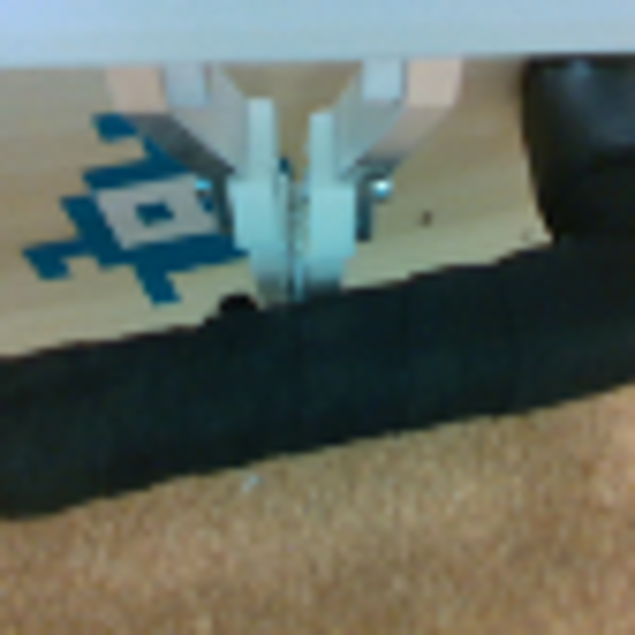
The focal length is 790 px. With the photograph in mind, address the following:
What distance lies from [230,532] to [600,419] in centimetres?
14.1

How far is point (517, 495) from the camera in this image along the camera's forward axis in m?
0.284

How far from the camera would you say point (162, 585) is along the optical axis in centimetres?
28.0

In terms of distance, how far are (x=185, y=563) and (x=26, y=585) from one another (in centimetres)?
5.6

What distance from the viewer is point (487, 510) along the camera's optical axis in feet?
0.928

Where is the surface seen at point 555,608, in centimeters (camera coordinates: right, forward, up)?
(7.7, 26.7, -9.6)

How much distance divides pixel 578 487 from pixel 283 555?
0.351 ft

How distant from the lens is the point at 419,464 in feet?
0.957

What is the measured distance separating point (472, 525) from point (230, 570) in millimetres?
86

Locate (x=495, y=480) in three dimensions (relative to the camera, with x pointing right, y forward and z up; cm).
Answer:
(6.1, 28.7, -5.8)

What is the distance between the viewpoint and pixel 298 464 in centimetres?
29.5

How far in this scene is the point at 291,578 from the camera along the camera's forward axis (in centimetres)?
27.7

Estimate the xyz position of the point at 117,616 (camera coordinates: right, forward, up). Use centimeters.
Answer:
(-7.2, 27.6, -10.3)

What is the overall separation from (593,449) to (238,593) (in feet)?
0.447

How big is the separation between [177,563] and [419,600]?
85 millimetres

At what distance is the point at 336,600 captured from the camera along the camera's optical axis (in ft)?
0.895

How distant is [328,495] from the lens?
289 millimetres

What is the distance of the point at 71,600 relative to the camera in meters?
0.280
